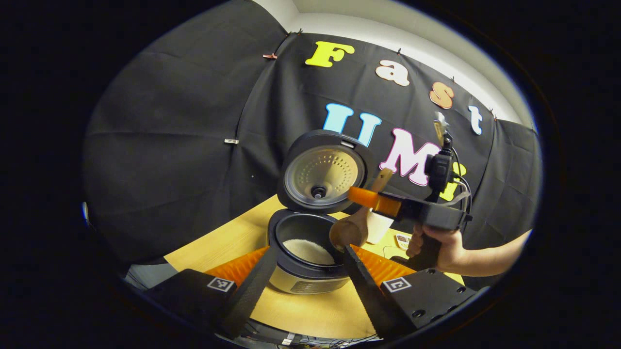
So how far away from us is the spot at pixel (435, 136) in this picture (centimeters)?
approximately 70 cm
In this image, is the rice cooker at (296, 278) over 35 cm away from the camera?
no
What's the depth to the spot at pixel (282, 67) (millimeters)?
approximately 776 mm
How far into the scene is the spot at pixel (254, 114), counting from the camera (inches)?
approximately 34 in
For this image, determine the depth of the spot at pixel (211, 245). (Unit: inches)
approximately 14 in
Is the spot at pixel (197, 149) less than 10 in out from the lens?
no
